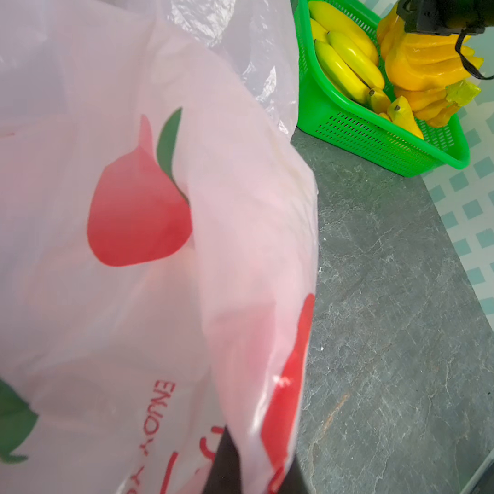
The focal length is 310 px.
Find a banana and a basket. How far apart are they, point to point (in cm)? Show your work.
Banana: at (342, 43), depth ≈ 48.8 cm
Basket: at (333, 118), depth ≈ 44.4 cm
Offset in the image plane ≈ 13.1 cm
Depth offset = 48.8 - 44.4 = 4.4 cm
Straight-line distance = √(offset in the image plane² + depth offset²) = √(13.1² + 4.4²) = 13.8 cm
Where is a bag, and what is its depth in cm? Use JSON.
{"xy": [235, 16], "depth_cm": 14.6}
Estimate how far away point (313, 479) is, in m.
0.303
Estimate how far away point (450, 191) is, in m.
0.670
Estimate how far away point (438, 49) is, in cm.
48.2
